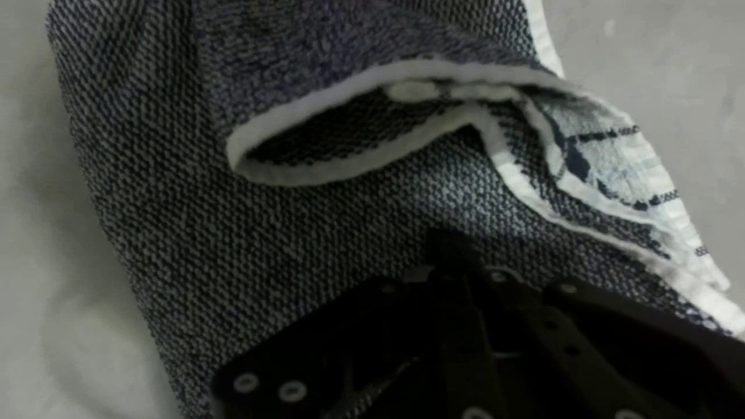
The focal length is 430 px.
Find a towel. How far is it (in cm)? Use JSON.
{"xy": [283, 157], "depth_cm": 15.5}
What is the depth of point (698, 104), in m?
0.21
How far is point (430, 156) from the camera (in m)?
0.17
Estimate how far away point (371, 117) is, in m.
0.16
